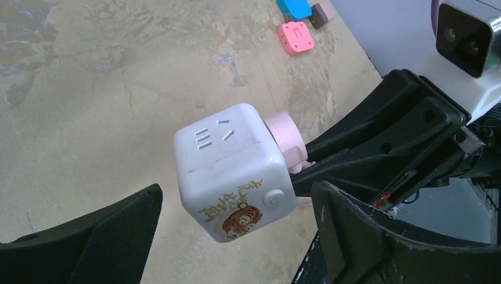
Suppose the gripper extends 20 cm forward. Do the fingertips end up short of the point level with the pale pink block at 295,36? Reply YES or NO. YES
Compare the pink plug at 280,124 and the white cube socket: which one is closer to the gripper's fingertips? white cube socket
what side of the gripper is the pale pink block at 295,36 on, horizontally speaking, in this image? right
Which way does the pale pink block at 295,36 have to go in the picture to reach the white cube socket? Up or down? down
